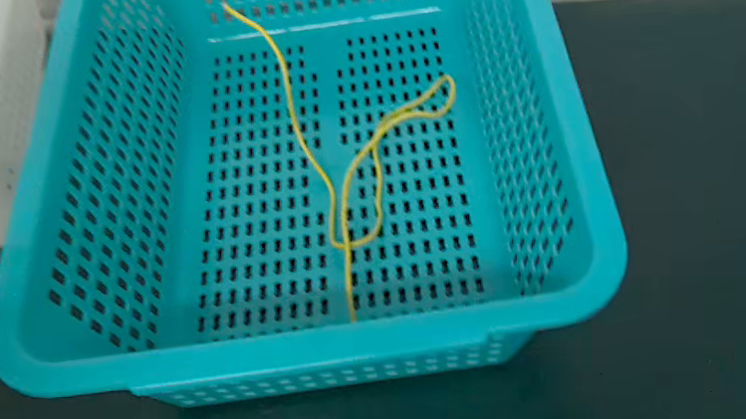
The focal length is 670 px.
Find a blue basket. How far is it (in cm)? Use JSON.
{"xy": [168, 288], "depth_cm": 38.8}
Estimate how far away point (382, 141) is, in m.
0.444
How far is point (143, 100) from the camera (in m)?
0.413
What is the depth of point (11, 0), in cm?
37.8
